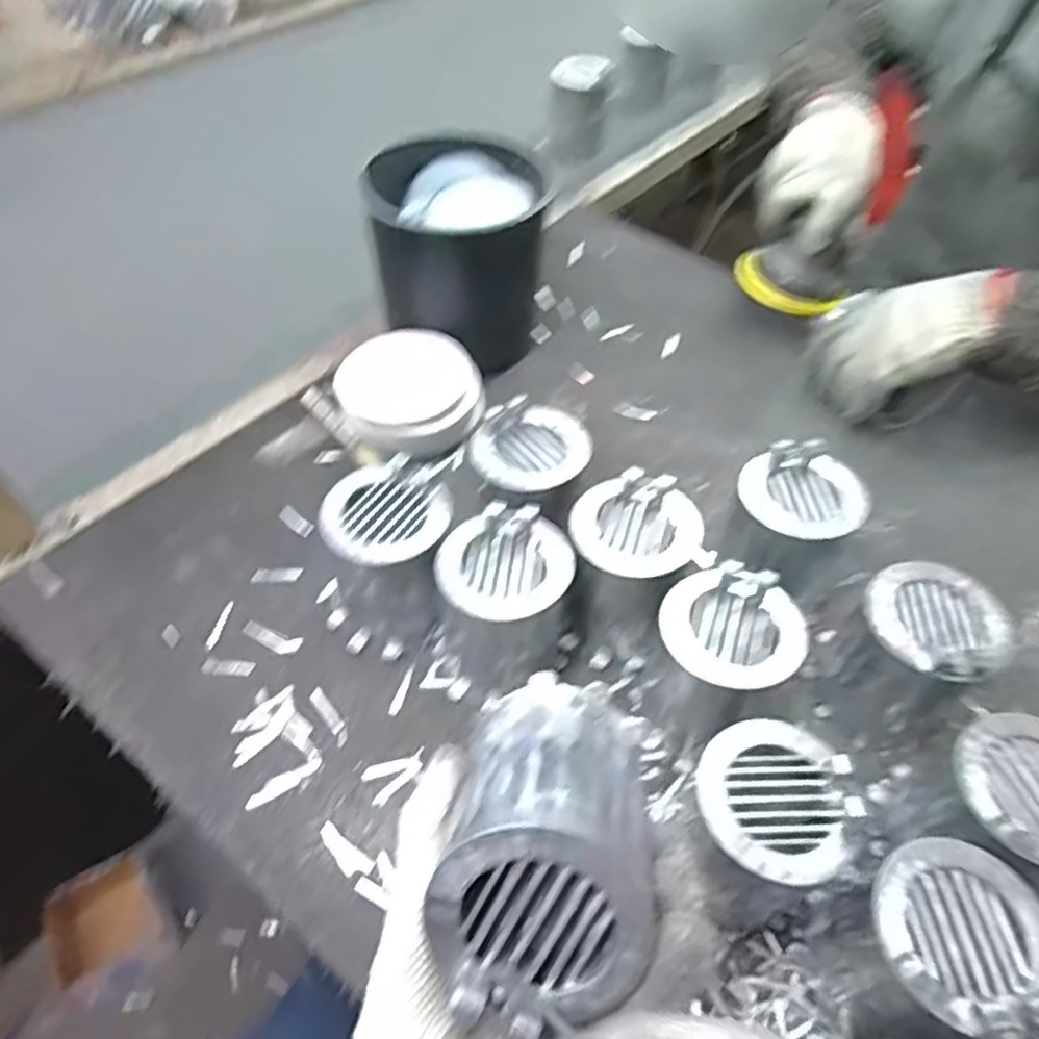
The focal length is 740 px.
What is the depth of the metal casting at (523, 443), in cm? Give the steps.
Edges: (467, 448), (593, 448)
True size ~ 9.6 cm
Apparent size = 593 - 467 = 126 px
Distance from the camera = focal length * true size / apparent size = 740 * 9.6 / 126 = 56.4 cm
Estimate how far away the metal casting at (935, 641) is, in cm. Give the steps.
Edges: (837, 651), (1014, 651)
True size ~ 12.5 cm
Apparent size = 1014 - 837 = 177 px
Distance from the camera = focal length * true size / apparent size = 740 * 12.5 / 177 = 52.3 cm
